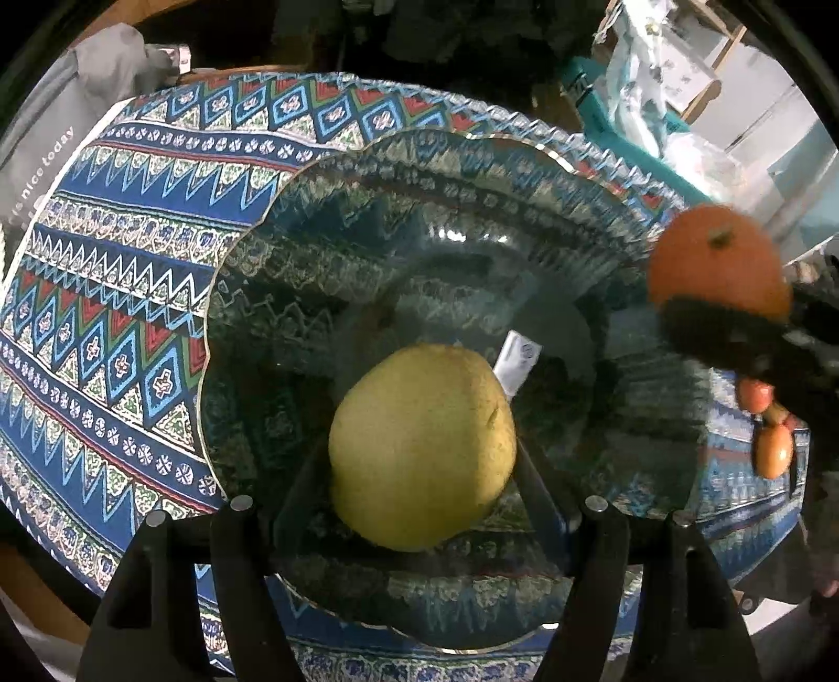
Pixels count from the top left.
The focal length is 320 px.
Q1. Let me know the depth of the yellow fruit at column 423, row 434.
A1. The camera is 8.3 cm from the yellow fruit at column 423, row 434.

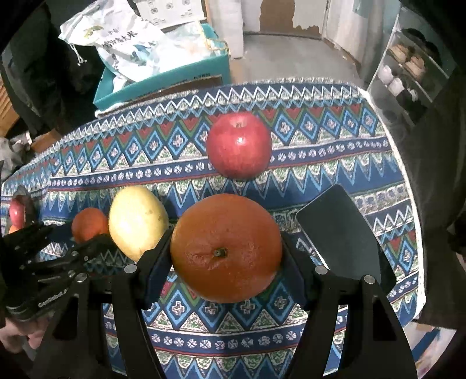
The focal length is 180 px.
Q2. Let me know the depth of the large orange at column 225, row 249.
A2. The camera is 8.4 cm from the large orange at column 225, row 249.

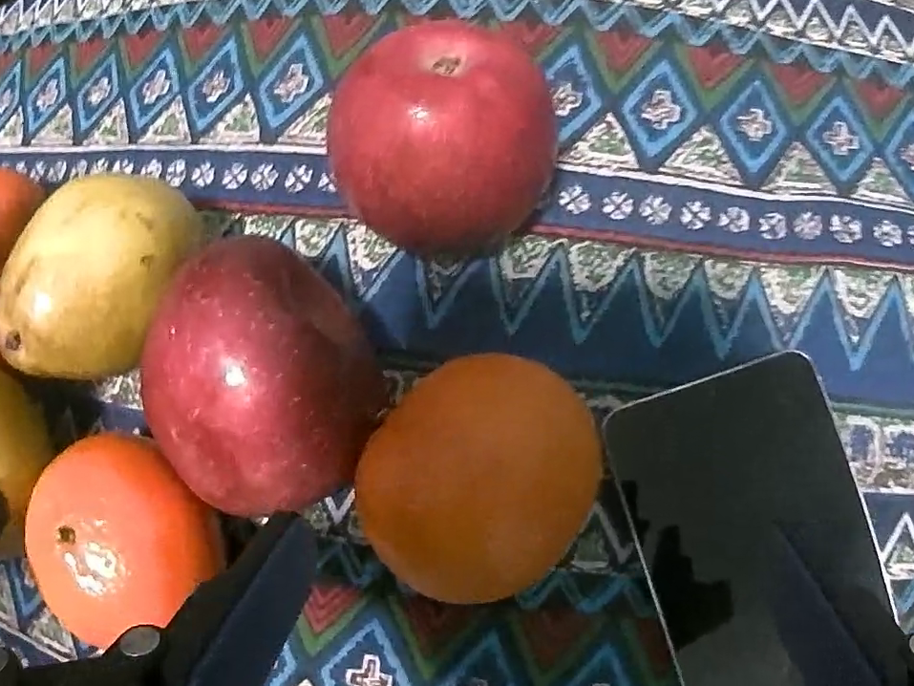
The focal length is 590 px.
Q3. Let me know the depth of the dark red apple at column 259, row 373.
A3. The camera is 12.0 cm from the dark red apple at column 259, row 373.

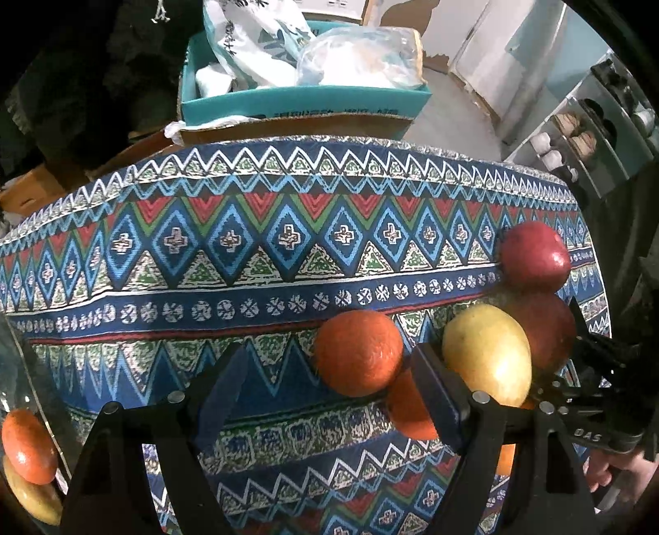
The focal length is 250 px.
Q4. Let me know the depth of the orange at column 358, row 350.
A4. The camera is 11.0 cm from the orange at column 358, row 350.

